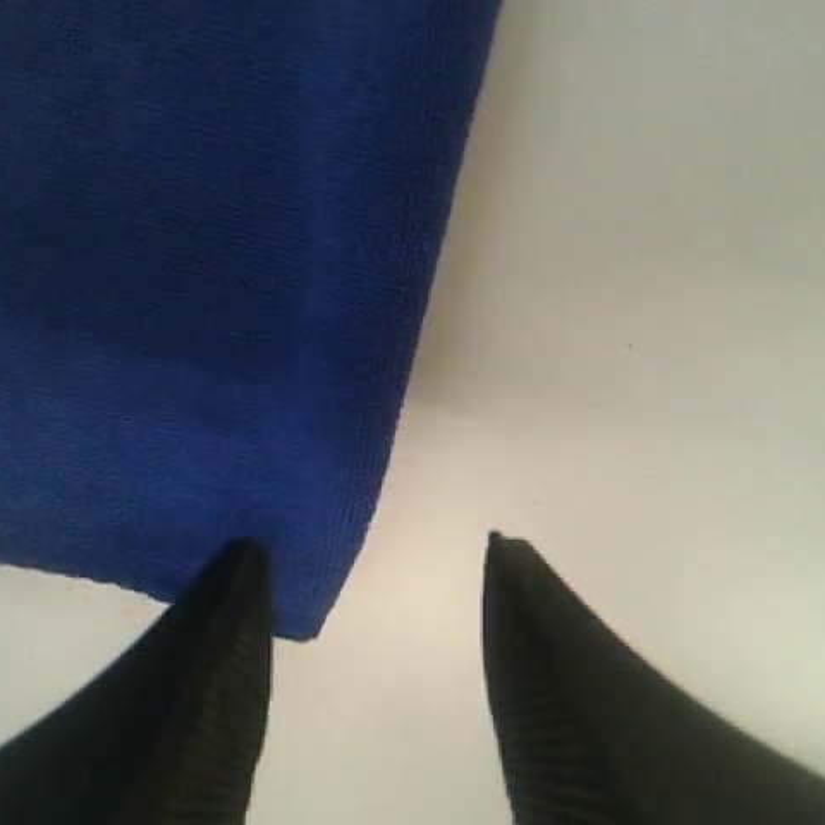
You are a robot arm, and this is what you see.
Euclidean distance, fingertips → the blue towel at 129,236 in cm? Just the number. 7.9
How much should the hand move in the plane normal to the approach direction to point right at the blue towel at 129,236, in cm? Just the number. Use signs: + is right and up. -4.4, 4.1
